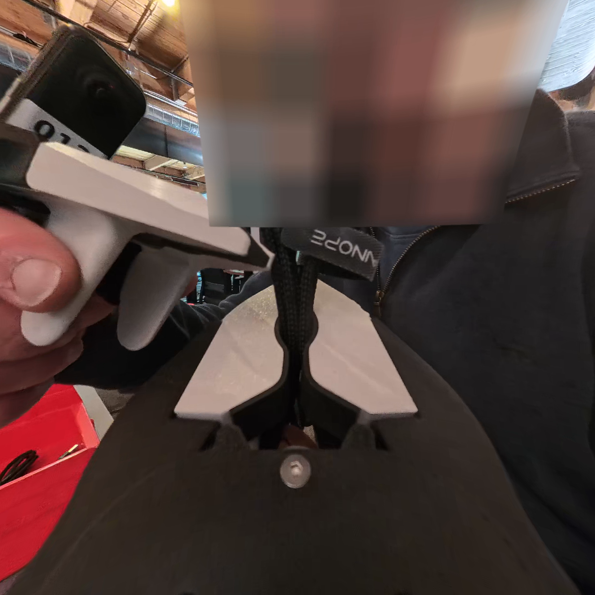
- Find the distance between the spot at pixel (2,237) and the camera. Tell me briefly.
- Depth: 6.6 centimetres.
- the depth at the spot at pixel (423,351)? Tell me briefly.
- Roughly 21.5 centimetres from the viewpoint.
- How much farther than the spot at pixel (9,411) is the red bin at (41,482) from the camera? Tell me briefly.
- 12.9 centimetres.
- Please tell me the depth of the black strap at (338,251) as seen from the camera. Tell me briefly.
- Approximately 8.4 centimetres.
